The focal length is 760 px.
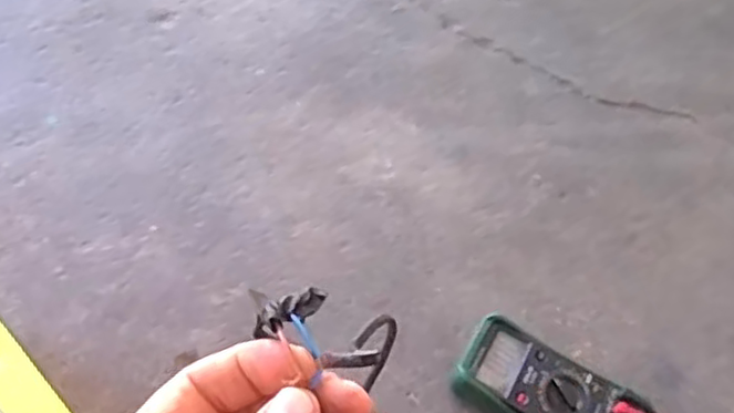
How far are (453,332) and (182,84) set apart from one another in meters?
0.498

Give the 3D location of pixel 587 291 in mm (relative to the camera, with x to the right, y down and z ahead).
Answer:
(264, 104, 922)

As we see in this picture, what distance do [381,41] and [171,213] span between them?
0.400m

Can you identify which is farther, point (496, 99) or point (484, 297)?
point (496, 99)

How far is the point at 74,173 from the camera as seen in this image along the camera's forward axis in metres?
0.922

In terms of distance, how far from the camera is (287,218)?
0.944m

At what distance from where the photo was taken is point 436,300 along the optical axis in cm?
85.9

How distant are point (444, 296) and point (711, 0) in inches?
29.84

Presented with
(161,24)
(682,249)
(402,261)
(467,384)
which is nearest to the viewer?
(467,384)

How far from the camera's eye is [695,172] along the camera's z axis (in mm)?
1037

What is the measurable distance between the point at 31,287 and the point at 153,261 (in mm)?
136

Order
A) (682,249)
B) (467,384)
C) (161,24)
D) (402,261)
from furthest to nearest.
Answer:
(161,24)
(682,249)
(402,261)
(467,384)

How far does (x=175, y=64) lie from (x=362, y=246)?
375 mm

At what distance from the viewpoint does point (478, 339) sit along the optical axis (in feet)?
2.685

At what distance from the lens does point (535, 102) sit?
3.435 ft

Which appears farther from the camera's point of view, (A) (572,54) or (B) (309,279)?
(A) (572,54)

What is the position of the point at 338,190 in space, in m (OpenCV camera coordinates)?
(-0.037, -0.019, 0.975)

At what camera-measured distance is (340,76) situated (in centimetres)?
106.4

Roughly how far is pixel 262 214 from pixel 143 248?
15.1cm

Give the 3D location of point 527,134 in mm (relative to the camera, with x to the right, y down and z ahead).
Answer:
(209, -93, 1016)

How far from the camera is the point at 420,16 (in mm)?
1150

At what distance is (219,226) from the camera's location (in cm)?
93.5

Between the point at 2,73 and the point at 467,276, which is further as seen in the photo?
the point at 2,73
